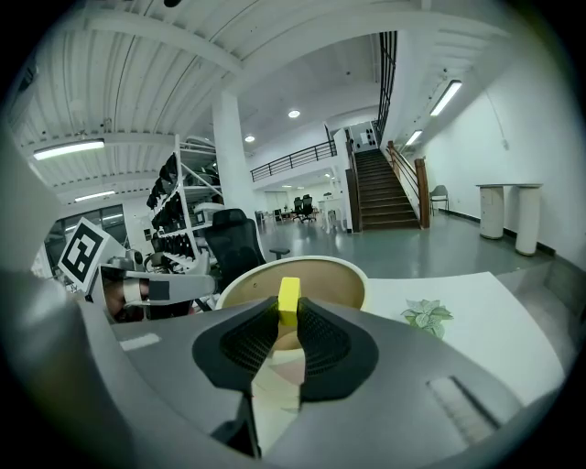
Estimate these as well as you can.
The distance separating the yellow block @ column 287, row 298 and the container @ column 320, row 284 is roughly 0.13 meters.
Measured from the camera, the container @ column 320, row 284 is 0.22 meters away.
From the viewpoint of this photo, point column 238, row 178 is 1.40 meters away.
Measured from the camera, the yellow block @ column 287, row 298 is 0.10 meters away.
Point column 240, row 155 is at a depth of 1.42 meters.
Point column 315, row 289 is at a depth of 0.22 meters.
